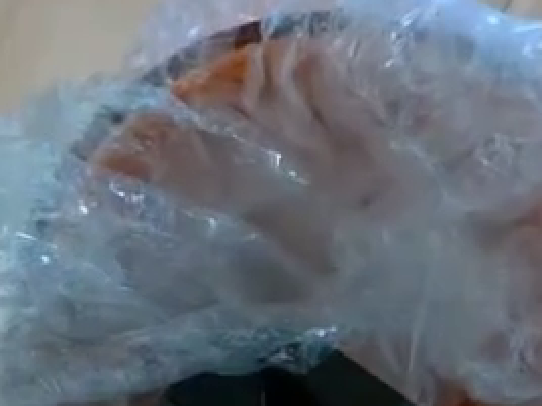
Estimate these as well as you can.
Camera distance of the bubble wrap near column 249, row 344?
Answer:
9.0 cm
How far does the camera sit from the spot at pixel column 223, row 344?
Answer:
9.1 cm
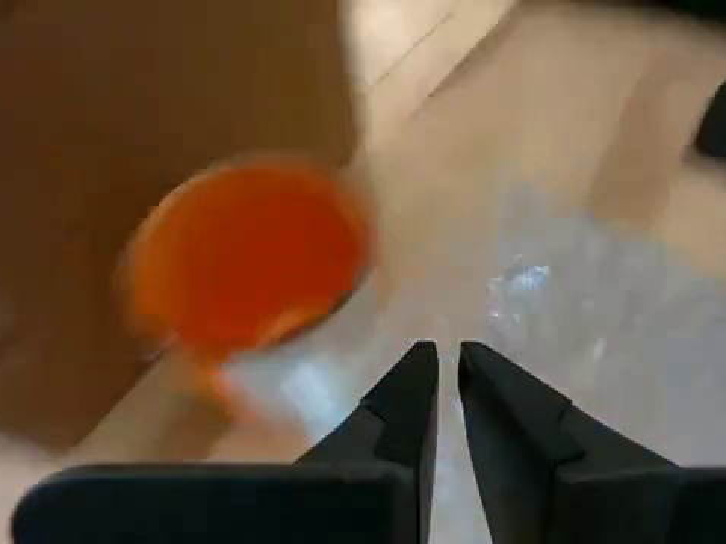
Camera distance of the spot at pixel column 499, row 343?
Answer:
25.0 cm
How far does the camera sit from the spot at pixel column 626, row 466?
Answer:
5.4 cm
